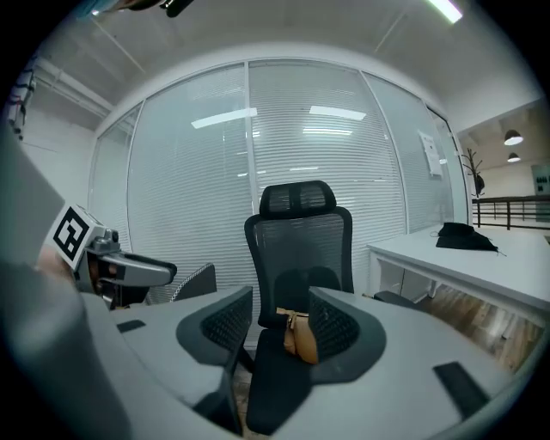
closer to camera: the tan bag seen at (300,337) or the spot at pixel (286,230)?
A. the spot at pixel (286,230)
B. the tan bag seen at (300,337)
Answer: B.
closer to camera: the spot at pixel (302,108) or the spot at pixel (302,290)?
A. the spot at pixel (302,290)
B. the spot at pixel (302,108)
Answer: A.
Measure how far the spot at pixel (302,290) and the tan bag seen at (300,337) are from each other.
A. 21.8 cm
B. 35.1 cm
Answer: A.
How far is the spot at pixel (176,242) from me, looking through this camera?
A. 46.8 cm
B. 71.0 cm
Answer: B.
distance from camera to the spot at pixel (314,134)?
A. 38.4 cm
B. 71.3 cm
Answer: B.
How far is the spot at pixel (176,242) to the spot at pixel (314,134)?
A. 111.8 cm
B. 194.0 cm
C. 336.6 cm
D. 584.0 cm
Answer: A.
